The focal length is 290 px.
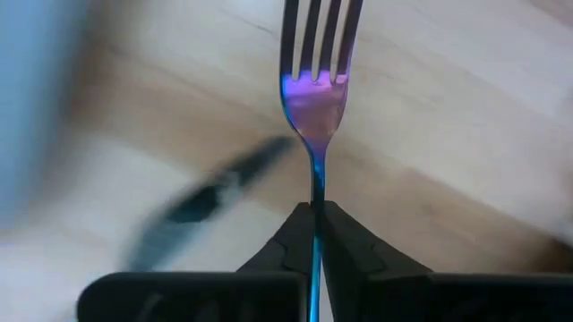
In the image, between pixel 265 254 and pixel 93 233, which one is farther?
pixel 93 233

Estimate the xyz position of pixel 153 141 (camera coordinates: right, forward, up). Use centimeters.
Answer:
(-5.5, 11.9, 0.9)

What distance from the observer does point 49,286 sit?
13.6cm

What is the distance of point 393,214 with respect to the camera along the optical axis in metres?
0.133

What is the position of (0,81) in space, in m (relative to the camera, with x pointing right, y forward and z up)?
(-0.109, 0.109, 0.031)

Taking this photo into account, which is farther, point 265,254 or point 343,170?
point 343,170

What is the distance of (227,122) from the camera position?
119mm

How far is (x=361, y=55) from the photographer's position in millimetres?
114

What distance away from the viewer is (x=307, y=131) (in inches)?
4.02

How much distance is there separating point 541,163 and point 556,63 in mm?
43

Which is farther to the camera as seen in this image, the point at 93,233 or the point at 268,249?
the point at 93,233

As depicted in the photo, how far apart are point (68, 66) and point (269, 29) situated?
78mm

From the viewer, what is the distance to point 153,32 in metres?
0.108

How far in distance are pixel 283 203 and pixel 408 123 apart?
2.51 inches

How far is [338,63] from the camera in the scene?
0.101 m

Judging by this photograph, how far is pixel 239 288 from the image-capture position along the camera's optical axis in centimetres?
3.5

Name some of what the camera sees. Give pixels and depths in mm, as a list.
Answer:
- fork [315, 98]: 101 mm

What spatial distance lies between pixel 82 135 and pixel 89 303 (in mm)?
103
